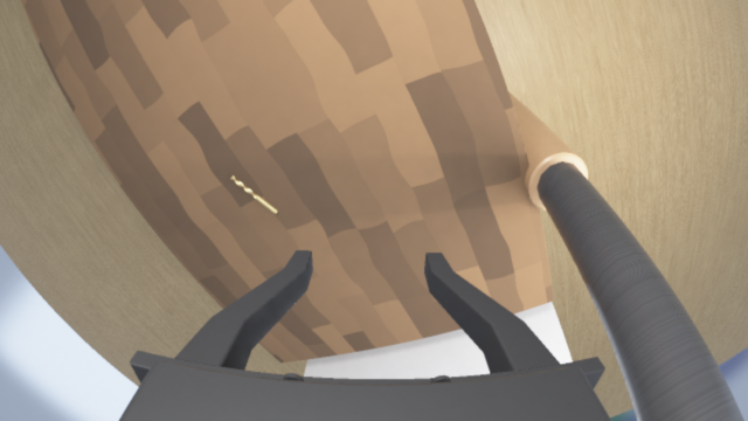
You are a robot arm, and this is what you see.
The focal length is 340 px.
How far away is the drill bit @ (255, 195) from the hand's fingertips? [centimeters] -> Estimated at 36.5 centimeters.
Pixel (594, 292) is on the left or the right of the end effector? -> Right!
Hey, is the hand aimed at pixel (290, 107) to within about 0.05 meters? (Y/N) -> N
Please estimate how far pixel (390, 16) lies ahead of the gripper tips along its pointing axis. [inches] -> Estimated 10.0 inches.
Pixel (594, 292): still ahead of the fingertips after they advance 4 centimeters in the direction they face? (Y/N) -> Y
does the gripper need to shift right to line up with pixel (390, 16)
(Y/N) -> Y
